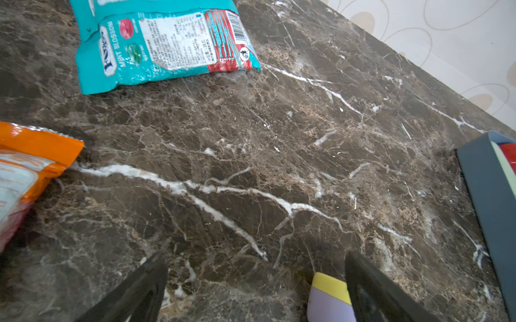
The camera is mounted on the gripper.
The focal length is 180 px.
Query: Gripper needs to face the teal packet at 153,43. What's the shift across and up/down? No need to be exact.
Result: 92 mm to the left; 103 mm up.
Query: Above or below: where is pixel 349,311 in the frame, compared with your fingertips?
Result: Below.
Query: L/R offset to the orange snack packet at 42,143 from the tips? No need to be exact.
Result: 139 mm to the left.
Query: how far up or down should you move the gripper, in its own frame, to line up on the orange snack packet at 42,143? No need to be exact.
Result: 44 mm up.
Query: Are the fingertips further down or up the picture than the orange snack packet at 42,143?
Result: Down.
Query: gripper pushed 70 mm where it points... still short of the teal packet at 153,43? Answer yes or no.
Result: Yes.
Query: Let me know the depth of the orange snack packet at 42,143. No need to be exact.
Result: 117 mm.
